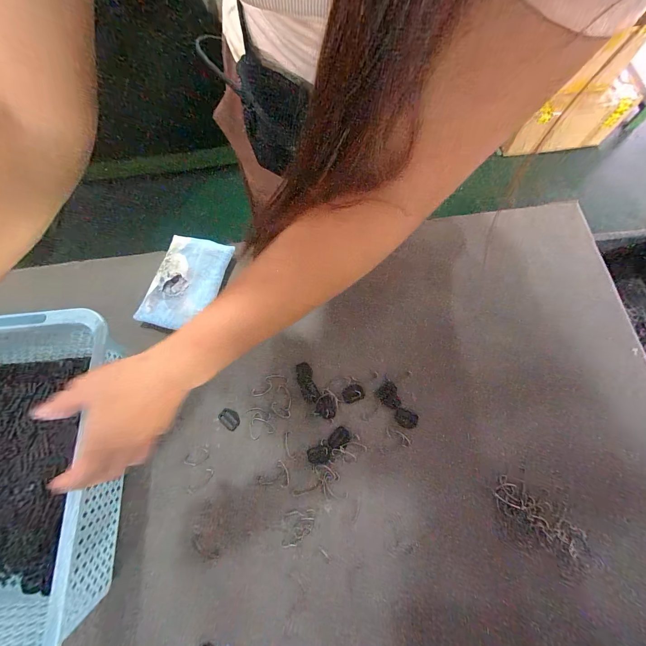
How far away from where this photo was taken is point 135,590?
377 millimetres

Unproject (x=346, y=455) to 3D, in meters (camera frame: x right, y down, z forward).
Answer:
(0.034, 0.189, 0.418)

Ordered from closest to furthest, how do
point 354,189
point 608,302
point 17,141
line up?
point 354,189 < point 17,141 < point 608,302

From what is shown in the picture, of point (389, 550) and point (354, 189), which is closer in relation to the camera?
point (354, 189)

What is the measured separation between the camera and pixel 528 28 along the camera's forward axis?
11.9cm

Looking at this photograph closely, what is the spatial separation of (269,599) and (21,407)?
466 mm

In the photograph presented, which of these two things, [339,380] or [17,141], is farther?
[339,380]

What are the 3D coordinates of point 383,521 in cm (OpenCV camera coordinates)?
(8.1, 26.5, 39.2)

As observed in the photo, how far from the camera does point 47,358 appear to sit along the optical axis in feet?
1.534

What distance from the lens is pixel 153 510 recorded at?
407mm

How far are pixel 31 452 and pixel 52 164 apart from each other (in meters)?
0.442

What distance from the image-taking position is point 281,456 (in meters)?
0.423

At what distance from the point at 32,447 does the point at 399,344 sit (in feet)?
1.898

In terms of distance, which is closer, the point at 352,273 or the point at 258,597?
the point at 352,273

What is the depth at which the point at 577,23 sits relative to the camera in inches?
4.44

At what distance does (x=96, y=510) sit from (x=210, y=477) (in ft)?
0.433

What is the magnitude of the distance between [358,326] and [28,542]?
0.544 metres

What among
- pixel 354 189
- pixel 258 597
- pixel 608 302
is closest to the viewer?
pixel 354 189

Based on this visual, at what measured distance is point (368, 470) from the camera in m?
0.413

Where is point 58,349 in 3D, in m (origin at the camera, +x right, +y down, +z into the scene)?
(-0.396, 0.039, 0.440)

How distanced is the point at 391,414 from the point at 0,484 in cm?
57.5

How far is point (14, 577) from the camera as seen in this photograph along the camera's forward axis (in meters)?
0.391

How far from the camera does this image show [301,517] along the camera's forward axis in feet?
1.298
